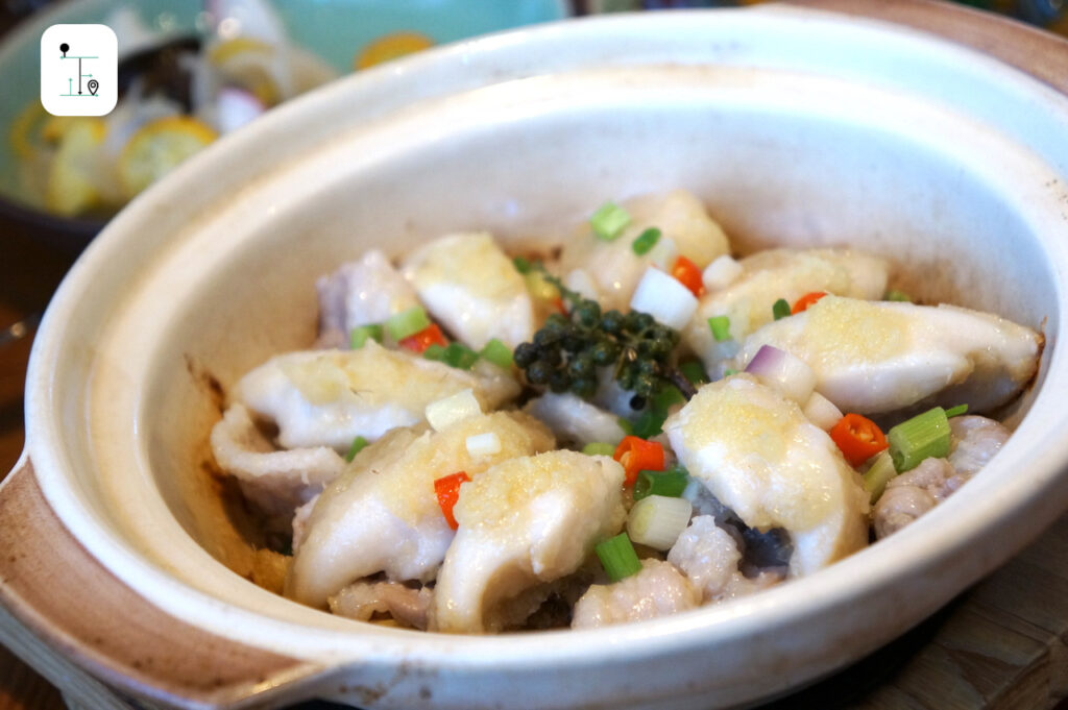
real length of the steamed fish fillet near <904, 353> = 6.1 cm
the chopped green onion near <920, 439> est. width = 0.9 cm
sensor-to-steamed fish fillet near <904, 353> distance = 26.4 cm
